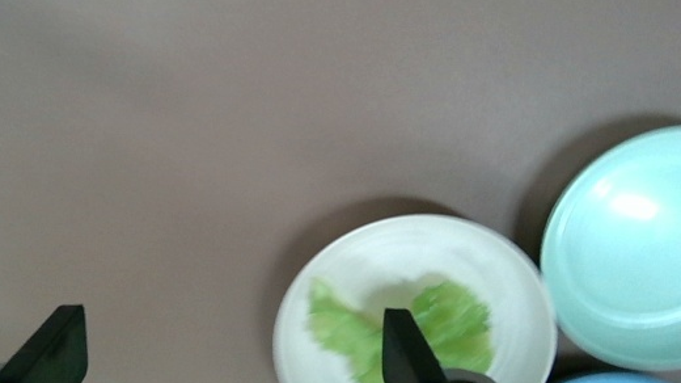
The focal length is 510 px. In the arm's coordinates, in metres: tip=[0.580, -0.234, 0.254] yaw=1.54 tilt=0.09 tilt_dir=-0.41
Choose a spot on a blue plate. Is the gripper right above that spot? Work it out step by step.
Blue plate: at (612, 236)
Going straight down, the gripper lands at: (264, 166)
Offset right in the picture ≈ 0.278 m
Offset up in the picture ≈ -0.059 m
Picture right, in the arm's axes = (cos(yaw), sin(yaw)) = (cos(1.54), sin(1.54)) = (0.031, 1.000)
Picture up, in the arm's axes = (-sin(yaw), cos(yaw)) = (-1.000, 0.031)
Move = offset right × picture right + offset up × picture up = 0.278 × (0.031, 1.000) + (-0.059) × (-1.000, 0.031) = (0.068, 0.276) m
New position = tip + move = (0.580, -0.234) + (0.068, 0.276) = (0.648, 0.042) m
Length of the move = √(0.068² + 0.276²) = 0.284 m
Lined up (within 0.02 m)? 0.284 ≥ 0.02, so no
